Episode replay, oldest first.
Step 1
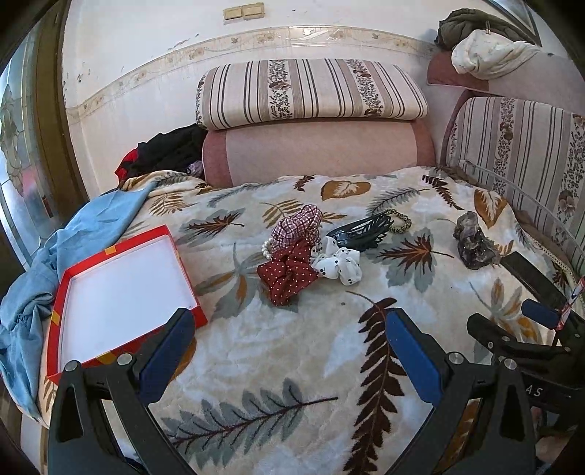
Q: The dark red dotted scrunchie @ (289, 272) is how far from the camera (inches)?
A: 10.1 inches
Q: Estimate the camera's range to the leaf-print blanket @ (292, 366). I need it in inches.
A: 7.7 inches
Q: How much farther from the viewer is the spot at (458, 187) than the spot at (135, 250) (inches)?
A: 4.1 inches
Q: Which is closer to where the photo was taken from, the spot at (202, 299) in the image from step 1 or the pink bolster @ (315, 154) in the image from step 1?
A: the spot at (202, 299) in the image from step 1
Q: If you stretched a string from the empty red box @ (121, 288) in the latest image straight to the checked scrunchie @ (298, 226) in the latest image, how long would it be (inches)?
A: 11.8 inches
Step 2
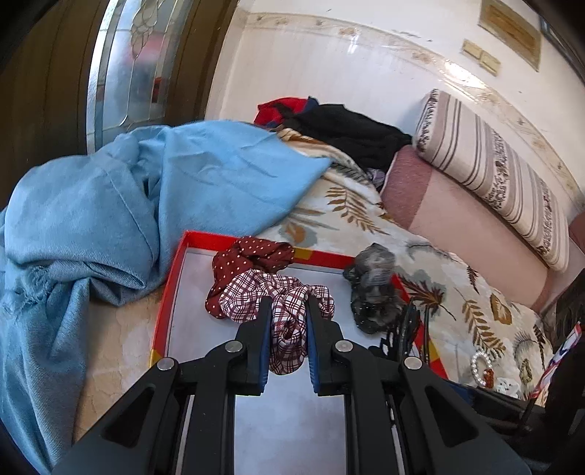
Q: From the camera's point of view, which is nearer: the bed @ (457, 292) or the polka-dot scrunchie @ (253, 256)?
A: the polka-dot scrunchie
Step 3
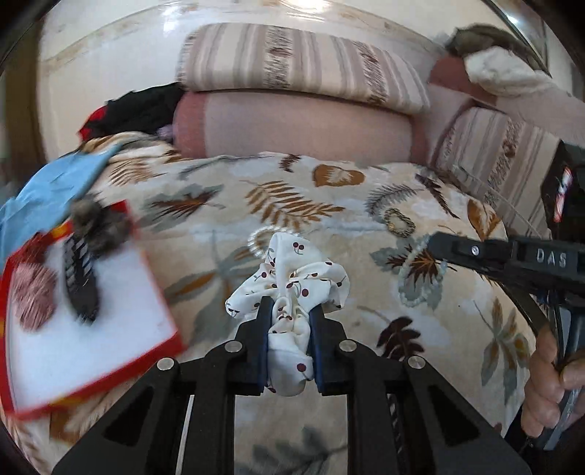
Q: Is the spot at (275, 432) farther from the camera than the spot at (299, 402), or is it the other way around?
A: the spot at (299, 402)
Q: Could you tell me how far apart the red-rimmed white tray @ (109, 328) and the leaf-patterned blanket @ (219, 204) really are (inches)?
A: 9.6 inches
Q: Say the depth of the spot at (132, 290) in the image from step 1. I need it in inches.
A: 11.1 inches
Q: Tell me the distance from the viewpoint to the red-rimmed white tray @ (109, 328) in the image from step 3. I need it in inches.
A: 6.0 inches
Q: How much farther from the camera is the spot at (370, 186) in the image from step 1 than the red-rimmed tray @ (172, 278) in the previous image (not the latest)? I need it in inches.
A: 15.0 inches
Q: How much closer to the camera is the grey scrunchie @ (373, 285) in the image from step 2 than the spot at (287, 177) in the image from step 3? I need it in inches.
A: 9.5 inches
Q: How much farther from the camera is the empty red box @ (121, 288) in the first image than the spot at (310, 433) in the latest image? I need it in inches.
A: 6.3 inches
